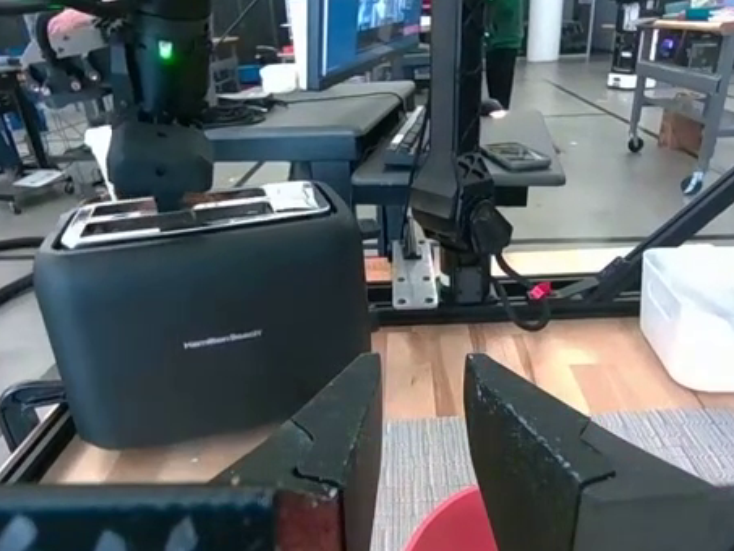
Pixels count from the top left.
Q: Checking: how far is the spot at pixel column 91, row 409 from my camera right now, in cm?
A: I'd estimate 38.9 centimeters.
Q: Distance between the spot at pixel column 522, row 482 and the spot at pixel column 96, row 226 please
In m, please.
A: About 0.390 meters, straight-line.
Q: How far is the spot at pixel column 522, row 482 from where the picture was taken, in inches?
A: 2.9 inches.
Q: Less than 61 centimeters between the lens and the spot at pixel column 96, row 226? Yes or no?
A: yes
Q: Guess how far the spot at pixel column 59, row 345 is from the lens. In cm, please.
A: Roughly 37.1 centimeters from the viewpoint.
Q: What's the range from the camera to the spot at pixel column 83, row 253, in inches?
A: Roughly 13.8 inches.
